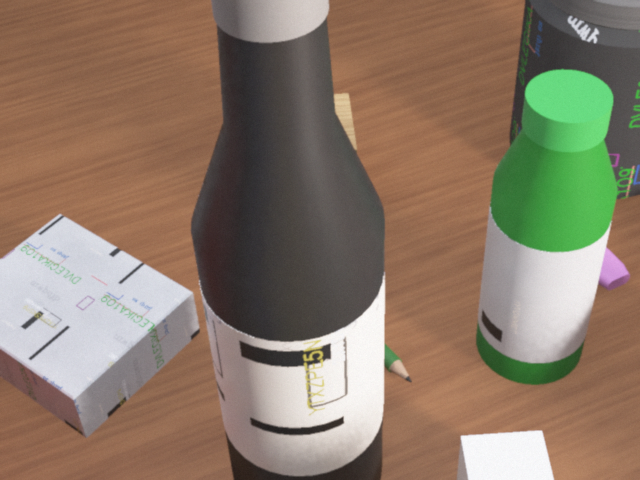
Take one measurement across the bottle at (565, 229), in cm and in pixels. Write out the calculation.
True size ≈ 4.5 cm
Edge pixels: (489, 215), (607, 238)
Apparent size = √((607 - 489)² + (238 - 215)²) = 120 px
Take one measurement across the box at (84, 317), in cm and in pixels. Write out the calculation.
True size ≈ 7.4 cm
Edge pixels: (28, 396), (129, 255)
Apparent size = √((129 - 28)² + (396 - 255)²) = 173 px
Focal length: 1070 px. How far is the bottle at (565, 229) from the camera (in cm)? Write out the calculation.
Distance from the camera = focal length × true size / apparent size = 1070 × 4.5 / 120 = 40.1 cm
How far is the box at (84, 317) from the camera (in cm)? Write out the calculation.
Distance from the camera = focal length × true size / apparent size = 1070 × 7.4 / 173 = 45.8 cm
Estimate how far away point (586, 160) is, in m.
0.376
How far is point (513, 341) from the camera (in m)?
0.436
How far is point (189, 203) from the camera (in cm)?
53.9
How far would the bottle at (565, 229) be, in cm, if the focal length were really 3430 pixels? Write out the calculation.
Distance from the camera = focal length × true size / apparent size = 3430 × 4.5 / 120 = 128.6 cm
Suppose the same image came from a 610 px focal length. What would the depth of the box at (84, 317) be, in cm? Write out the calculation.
Distance from the camera = focal length × true size / apparent size = 610 × 7.4 / 173 = 26.1 cm
